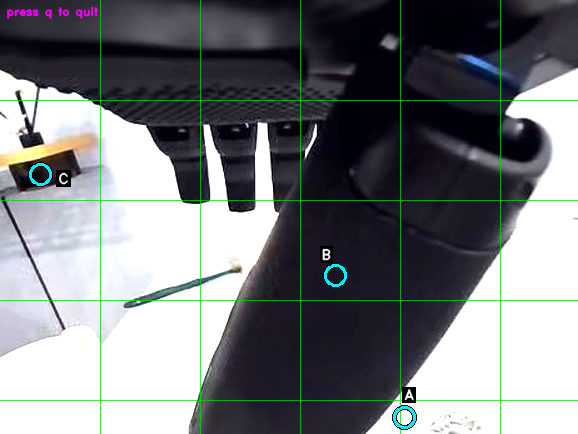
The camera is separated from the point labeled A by 0.47 m.
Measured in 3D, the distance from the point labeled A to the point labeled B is 0.50 m.
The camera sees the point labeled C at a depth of 0.56 m.
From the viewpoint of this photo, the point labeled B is 0.06 m away.
